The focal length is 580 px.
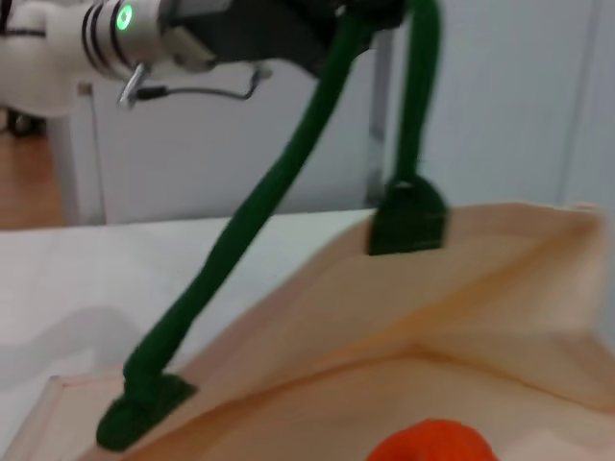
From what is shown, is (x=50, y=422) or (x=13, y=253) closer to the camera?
(x=50, y=422)

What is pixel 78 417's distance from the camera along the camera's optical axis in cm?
42.9

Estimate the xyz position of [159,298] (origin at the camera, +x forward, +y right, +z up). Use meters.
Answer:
(0.595, -0.158, -0.068)

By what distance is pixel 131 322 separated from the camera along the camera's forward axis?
0.550m

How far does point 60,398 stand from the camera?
44.9 cm

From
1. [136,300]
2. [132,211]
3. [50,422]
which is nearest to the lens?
[50,422]

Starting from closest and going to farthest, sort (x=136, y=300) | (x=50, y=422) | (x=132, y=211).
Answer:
(x=50, y=422), (x=136, y=300), (x=132, y=211)

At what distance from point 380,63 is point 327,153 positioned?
14.9cm

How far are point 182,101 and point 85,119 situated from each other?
0.129 m

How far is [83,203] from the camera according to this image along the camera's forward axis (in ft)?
2.680

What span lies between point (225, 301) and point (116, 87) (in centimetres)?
35.9

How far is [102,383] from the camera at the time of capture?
0.467m

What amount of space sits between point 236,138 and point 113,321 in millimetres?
365

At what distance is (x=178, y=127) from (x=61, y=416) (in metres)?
0.472

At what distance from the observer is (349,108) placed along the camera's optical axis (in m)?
0.863

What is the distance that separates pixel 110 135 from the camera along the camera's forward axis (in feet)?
2.601

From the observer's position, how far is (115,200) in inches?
32.17

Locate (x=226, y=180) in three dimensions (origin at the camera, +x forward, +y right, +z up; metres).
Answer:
(0.850, -0.128, 0.076)

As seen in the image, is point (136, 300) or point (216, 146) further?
point (216, 146)

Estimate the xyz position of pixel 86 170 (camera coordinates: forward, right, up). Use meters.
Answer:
(0.803, -0.311, 0.084)

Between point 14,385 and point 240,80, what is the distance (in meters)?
0.509

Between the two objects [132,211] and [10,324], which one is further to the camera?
[132,211]

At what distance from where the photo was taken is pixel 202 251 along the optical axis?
702 millimetres
